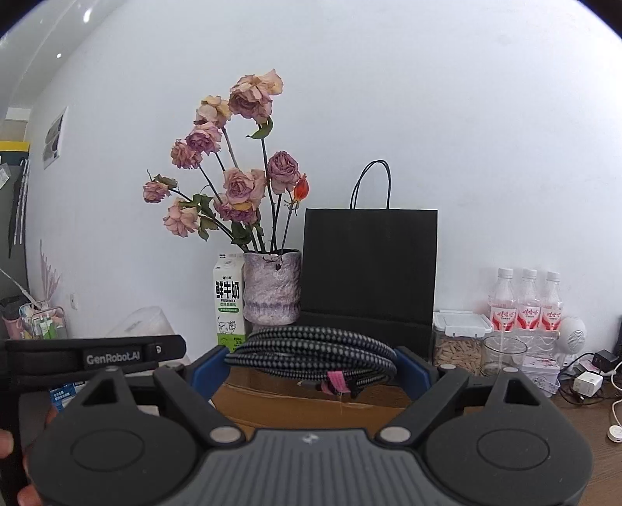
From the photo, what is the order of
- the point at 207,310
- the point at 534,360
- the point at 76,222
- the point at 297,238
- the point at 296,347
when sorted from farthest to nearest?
the point at 76,222
the point at 207,310
the point at 297,238
the point at 534,360
the point at 296,347

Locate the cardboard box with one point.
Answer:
(311, 397)

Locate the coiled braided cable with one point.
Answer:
(311, 354)

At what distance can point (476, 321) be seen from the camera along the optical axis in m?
0.492

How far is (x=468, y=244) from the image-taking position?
0.540 meters

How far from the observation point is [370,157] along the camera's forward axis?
0.583 meters

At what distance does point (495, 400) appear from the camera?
0.212ft

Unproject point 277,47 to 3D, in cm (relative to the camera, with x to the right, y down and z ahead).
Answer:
(-9.5, -64.4, 60.3)

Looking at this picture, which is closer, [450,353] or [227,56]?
[450,353]

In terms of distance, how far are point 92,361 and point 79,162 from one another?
60.11 inches

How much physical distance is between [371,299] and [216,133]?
0.404 meters

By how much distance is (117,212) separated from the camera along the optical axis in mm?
905

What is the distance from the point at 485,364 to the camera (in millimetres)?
449

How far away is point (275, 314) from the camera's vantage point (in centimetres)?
58.7

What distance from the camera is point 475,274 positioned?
54.4 centimetres

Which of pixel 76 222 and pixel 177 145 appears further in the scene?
pixel 76 222

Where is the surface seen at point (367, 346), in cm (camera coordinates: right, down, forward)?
(2.3, 2.7, 11.9)

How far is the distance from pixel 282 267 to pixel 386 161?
1.042ft

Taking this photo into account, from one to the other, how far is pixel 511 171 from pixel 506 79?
24.1 cm
